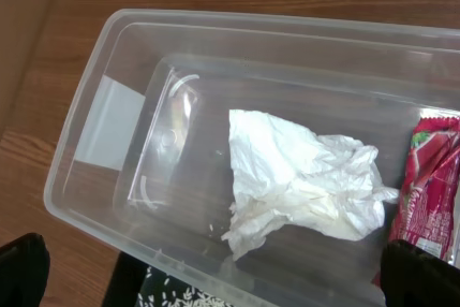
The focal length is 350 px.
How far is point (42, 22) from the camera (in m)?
0.529
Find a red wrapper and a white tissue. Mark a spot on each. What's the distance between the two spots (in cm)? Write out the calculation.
Red wrapper: at (443, 137), depth ~ 25.3 cm
White tissue: at (307, 184), depth ~ 27.0 cm
Offset in the image plane ~ 10.2 cm
Depth offset = 27.0 - 25.3 = 1.7 cm
Total distance = sqrt(offset in the image plane**2 + depth offset**2) = sqrt(10.2**2 + 1.7**2) = 10.3 cm
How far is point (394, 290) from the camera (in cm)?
9.0
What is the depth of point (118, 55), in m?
0.324
